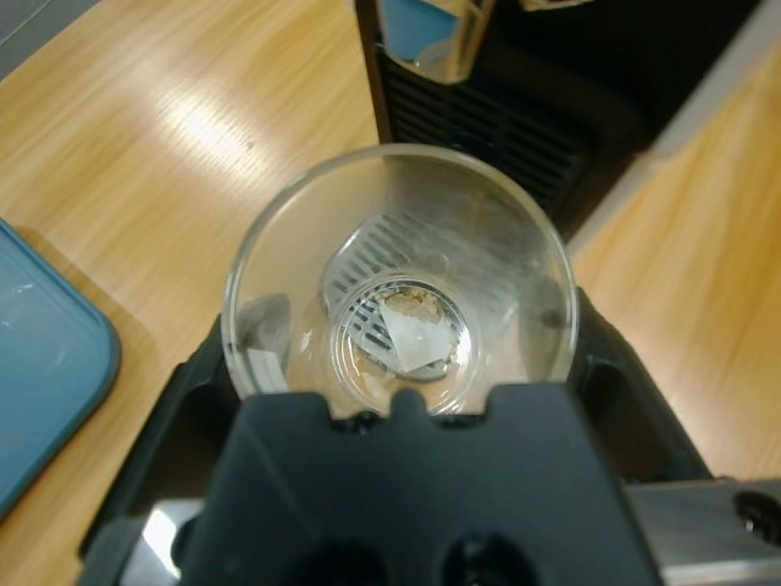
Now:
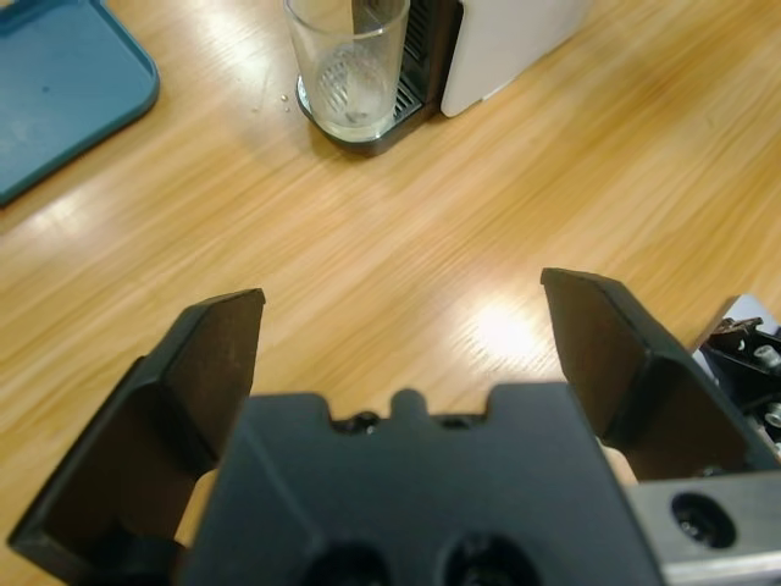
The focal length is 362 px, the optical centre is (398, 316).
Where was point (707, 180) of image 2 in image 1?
out of view
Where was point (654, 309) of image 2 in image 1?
out of view
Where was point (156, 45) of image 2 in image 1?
[104, 275]
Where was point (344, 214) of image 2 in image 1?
hidden
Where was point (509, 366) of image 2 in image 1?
out of view
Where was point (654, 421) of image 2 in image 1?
on the gripper
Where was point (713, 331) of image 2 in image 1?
out of view
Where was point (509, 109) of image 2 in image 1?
[638, 226]
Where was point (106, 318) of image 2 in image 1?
out of view
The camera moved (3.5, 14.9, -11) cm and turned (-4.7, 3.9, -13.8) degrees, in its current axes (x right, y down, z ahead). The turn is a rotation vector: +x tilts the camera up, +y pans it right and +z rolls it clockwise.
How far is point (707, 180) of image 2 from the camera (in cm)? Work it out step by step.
In image 1: out of view, so can't triangulate
Depth ≈ 32.9 cm
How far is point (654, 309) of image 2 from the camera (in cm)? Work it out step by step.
In image 1: out of view, so can't triangulate
Depth ≈ 29.6 cm
